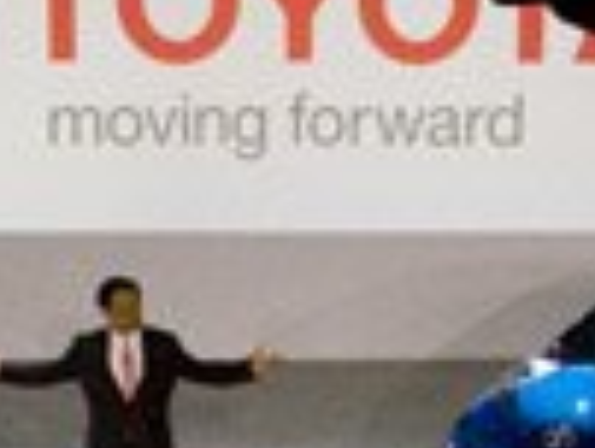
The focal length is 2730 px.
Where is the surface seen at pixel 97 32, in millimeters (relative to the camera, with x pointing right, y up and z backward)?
(-935, 889, -12718)

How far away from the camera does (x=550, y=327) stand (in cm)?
1337

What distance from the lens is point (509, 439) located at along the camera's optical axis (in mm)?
9085

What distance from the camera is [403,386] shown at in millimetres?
12807

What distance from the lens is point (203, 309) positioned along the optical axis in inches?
521

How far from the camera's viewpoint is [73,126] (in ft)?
42.0

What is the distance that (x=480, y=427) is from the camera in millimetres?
9207

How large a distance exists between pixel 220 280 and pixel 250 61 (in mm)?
1101

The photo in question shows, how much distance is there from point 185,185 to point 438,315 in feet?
4.66

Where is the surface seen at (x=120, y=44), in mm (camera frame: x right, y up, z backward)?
(-826, 835, -12729)

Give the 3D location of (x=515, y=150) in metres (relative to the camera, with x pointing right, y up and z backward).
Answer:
(1.02, 0.35, -13.02)

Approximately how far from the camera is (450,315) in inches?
524

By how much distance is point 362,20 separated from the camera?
504 inches

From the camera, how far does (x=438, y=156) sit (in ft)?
42.7
